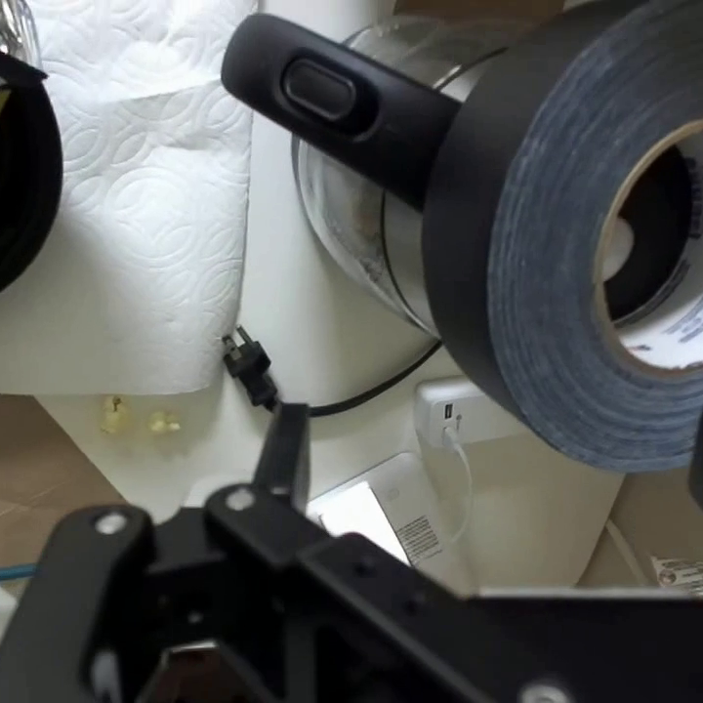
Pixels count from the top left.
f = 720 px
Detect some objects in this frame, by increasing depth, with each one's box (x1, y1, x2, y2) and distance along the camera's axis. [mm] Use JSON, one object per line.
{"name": "popcorn piece", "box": [148, 411, 182, 435], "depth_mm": 487}
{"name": "white power adapter", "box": [414, 377, 528, 448], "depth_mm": 532}

